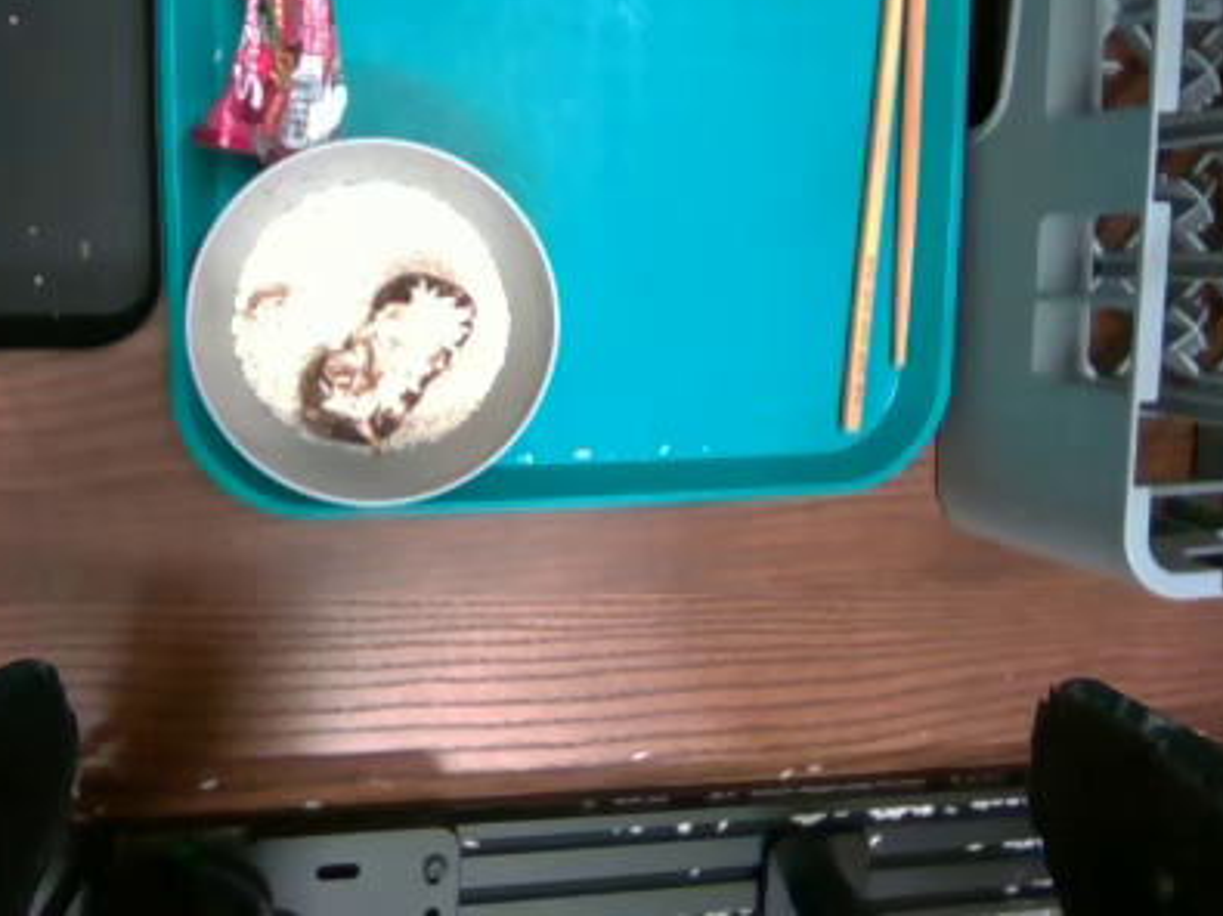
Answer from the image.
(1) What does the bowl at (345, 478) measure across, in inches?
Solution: 4.9
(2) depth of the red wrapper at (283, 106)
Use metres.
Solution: 0.319
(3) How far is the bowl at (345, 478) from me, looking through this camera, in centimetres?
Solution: 34.1
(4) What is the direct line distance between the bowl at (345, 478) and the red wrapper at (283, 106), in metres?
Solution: 0.123
